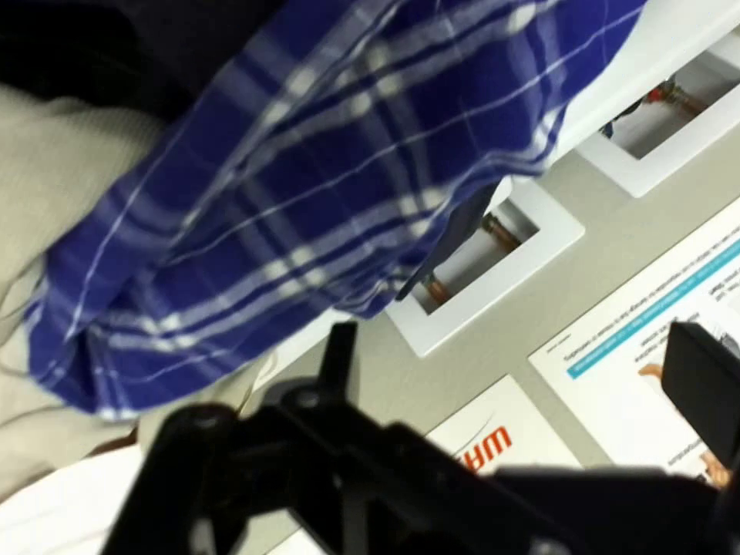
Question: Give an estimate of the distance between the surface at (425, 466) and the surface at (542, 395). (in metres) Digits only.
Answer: 0.610

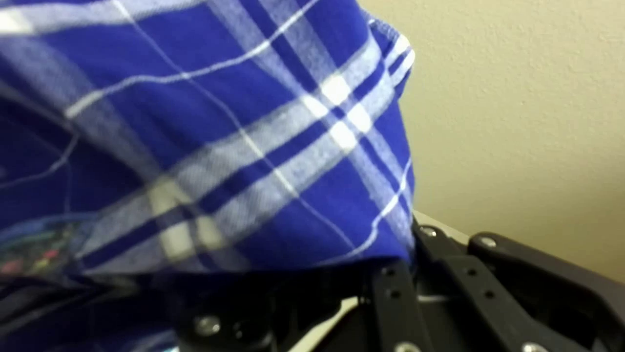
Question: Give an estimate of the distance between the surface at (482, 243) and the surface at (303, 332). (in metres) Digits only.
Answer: 0.065

